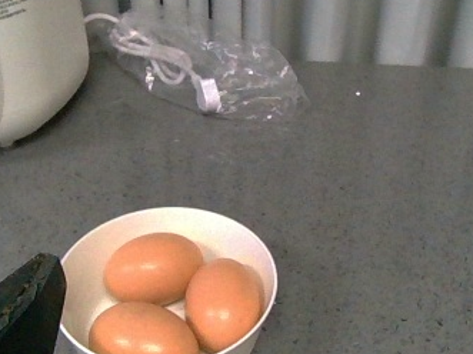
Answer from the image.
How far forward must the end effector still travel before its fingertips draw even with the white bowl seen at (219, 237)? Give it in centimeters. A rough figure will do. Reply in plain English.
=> Along where the gripper points, the separation between its tips and the white bowl seen at (219, 237) is 20 cm.
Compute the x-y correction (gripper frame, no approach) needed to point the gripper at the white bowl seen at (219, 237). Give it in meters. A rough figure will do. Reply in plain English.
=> The alignment correction needed for the white bowl seen at (219, 237) in gripper coordinates is 0.02 m to the left and 0.15 m down.
